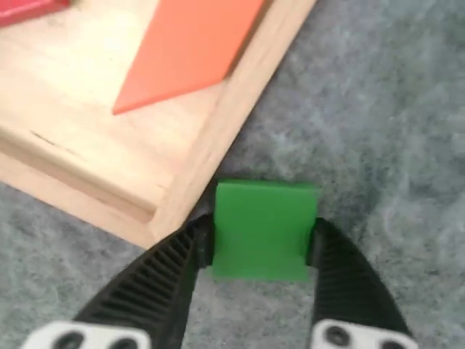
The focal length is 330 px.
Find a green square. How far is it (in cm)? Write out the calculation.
Pixel: (263, 219)
Edge pixels: (214, 227), (311, 232)
Size in the image = √((311 − 214)² + (232 − 227)²) = 97 px
True size ≈ 3.5 cm
Distance = focal length × true size ÷ size in the image = 330 × 3.5 ÷ 97 = 11.9 cm
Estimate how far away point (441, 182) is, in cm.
12.6
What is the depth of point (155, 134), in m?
0.118
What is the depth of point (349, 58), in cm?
11.3
